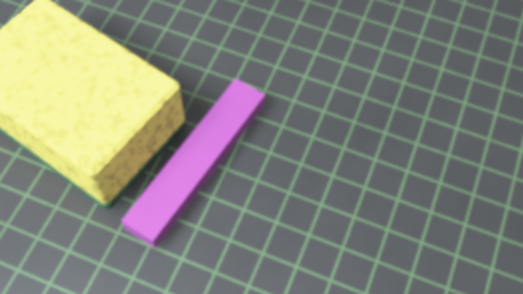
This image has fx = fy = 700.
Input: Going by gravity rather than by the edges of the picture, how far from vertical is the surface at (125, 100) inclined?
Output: 90 deg
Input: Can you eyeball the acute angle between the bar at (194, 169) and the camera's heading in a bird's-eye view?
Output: 32 deg
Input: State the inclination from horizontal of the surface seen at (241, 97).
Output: 0 deg
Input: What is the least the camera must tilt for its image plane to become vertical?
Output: 62 deg
